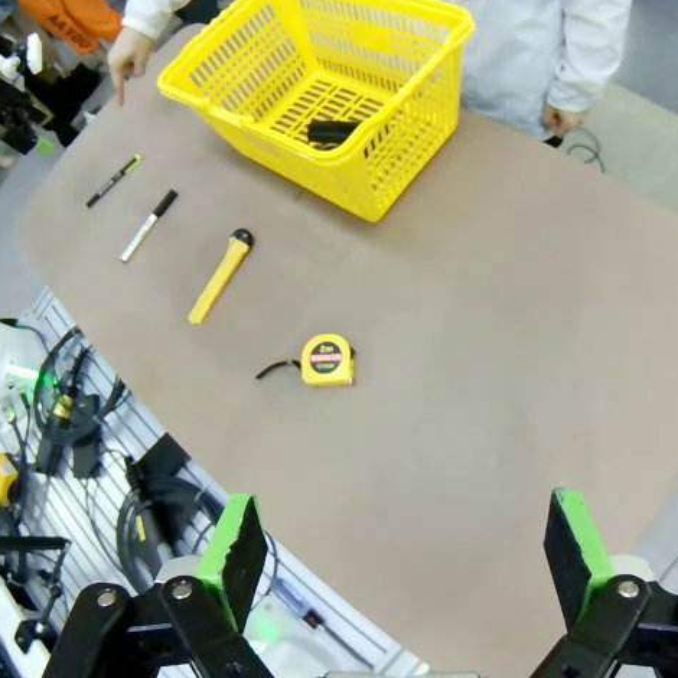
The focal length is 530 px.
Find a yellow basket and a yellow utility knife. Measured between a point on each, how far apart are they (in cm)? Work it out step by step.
Yellow basket: pixel (292, 56), depth: about 71.8 cm
Yellow utility knife: pixel (241, 241), depth: about 67.7 cm
Gap in the image plane: about 30.9 cm
Depth gap = 71.8 - 67.7 = 4.1 cm
Total distance = sqrt(gap in the image plane^2 + depth gap^2) = sqrt(30.9^2 + 4.1^2) = 31.2 cm
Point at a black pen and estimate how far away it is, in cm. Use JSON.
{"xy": [131, 165], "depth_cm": 80.8}
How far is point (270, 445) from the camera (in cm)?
59.5
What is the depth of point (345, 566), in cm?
53.3
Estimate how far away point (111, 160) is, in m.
0.83
